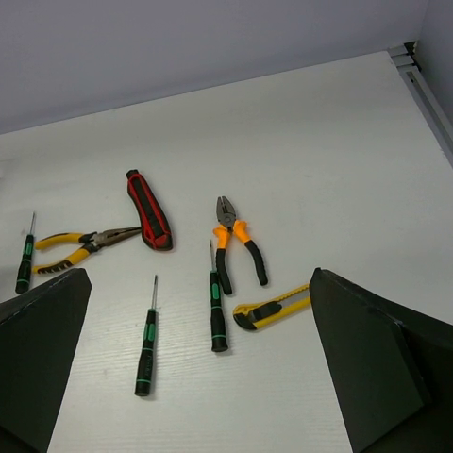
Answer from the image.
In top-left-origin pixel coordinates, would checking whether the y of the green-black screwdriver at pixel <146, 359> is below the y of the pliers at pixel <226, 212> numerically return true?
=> no
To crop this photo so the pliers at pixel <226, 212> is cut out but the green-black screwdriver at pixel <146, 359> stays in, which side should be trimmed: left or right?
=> right
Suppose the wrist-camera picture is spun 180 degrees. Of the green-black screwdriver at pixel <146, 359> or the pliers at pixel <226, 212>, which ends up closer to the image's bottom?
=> the pliers
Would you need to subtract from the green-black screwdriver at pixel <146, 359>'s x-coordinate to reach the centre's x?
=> no
